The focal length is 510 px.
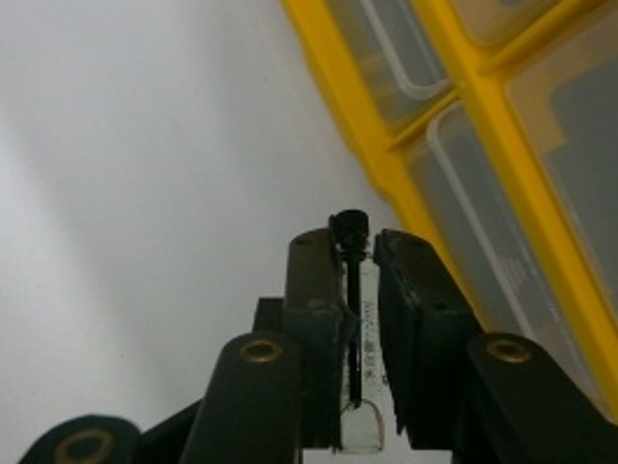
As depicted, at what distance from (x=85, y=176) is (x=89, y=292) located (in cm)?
5.6

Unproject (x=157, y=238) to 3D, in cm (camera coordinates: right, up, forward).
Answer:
(-7.4, -0.4, 24.9)

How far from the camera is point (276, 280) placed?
0.254 metres

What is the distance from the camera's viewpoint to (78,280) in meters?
0.242

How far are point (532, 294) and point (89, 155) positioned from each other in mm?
206

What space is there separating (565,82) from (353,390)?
0.308 ft

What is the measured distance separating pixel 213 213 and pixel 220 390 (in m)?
0.196

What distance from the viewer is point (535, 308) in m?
0.164

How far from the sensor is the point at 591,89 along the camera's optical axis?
4.68 inches

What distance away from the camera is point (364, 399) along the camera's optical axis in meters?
0.083

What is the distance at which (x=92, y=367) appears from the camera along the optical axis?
0.240m

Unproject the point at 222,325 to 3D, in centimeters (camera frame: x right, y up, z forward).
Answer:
(-4.2, -4.6, 24.9)

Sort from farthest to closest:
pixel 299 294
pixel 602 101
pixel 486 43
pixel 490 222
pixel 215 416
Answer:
pixel 490 222 → pixel 486 43 → pixel 602 101 → pixel 299 294 → pixel 215 416

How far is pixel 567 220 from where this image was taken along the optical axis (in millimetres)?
143

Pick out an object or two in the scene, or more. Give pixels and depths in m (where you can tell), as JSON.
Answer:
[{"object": "black cap", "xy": [348, 229], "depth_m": 0.093}, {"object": "thin clear vial", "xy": [355, 348]}]

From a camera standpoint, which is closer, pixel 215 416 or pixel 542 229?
pixel 215 416

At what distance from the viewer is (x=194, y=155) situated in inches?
10.00

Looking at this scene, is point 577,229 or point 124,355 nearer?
point 577,229
